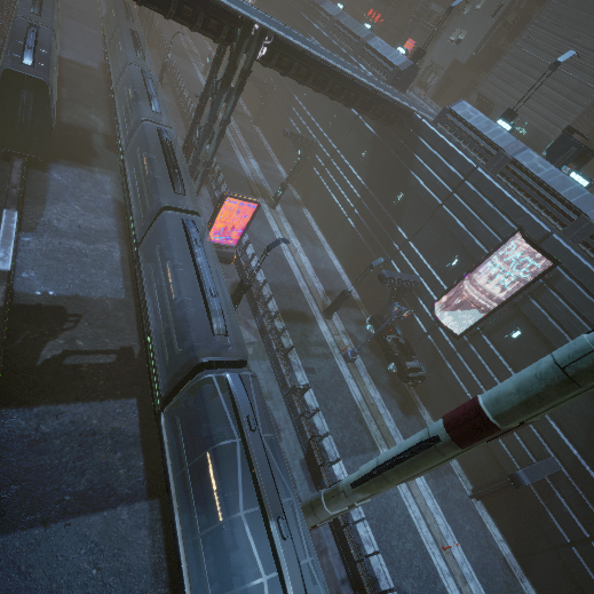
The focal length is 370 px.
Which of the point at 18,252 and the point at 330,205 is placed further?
the point at 330,205

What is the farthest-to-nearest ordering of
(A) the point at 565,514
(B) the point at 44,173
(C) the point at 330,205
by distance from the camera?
(C) the point at 330,205 > (B) the point at 44,173 > (A) the point at 565,514

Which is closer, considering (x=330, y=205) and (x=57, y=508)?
(x=57, y=508)

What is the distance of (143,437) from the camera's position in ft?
49.3

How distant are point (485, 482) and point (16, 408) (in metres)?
23.6

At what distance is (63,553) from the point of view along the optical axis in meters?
11.4

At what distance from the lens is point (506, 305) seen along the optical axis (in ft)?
69.8

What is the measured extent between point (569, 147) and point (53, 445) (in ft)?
96.2

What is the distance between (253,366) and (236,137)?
28.5 m

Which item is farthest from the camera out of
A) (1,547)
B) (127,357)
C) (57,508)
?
(127,357)

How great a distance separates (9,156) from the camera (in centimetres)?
2126

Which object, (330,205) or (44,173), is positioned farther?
(330,205)

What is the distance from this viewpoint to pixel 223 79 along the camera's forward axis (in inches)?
806

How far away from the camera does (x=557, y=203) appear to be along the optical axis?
19907 mm

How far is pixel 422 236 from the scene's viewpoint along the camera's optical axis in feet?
84.2

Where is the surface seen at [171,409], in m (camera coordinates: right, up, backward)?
(-4.61, -4.07, -13.05)

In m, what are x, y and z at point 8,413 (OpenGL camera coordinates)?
(-10.81, -4.36, -12.97)

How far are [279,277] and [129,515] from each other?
16.5 meters

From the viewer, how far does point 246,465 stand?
12.0 metres

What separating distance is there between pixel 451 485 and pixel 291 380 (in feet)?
35.5

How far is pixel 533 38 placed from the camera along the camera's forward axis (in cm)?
3138

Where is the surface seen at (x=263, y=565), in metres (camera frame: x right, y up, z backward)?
(-0.98, -7.64, -10.47)

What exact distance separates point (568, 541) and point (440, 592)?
22.6ft
